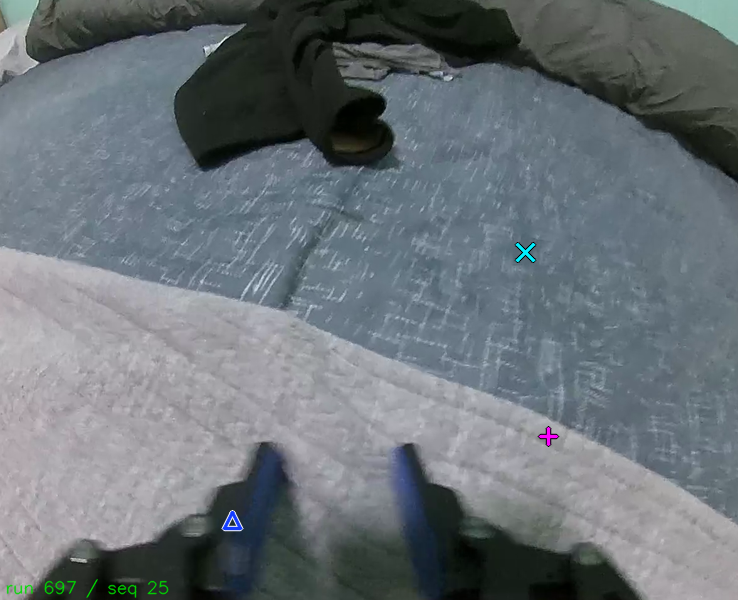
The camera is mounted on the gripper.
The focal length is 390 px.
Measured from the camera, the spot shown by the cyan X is 21.1 centimetres away.
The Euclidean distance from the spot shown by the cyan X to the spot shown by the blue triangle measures 20.0 centimetres.
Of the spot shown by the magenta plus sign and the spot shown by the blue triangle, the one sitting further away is the spot shown by the magenta plus sign.
